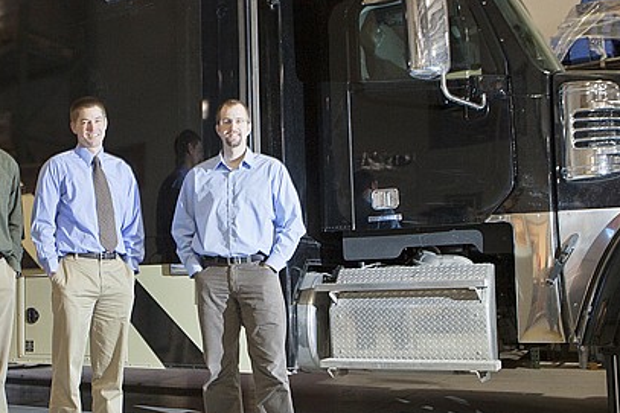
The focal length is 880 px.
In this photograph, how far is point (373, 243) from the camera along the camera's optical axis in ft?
15.8

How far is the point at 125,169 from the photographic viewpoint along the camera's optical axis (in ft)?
13.3

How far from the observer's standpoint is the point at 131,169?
4.36 meters

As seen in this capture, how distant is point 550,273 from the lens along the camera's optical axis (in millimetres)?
4267

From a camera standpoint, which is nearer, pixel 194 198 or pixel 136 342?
pixel 194 198

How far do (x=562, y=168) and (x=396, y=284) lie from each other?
0.96 meters

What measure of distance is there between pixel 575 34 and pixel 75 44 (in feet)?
14.2

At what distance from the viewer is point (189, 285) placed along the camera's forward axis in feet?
14.8

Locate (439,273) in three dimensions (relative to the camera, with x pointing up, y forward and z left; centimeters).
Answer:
(-32, 429, -61)

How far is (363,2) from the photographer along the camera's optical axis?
15.6ft

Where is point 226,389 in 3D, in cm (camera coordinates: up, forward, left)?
(-79, 380, 36)

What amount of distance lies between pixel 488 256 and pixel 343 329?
2.91 feet

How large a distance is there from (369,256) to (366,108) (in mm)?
798

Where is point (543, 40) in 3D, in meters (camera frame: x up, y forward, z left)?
(0.89, 4.82, -1.24)

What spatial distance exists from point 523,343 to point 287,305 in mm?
1160

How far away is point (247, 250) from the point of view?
148 inches

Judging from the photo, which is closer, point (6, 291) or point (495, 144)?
point (6, 291)

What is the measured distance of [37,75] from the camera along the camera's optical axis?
4.97 metres

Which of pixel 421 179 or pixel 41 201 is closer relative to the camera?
pixel 41 201

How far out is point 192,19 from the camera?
445cm

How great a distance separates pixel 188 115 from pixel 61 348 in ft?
4.47
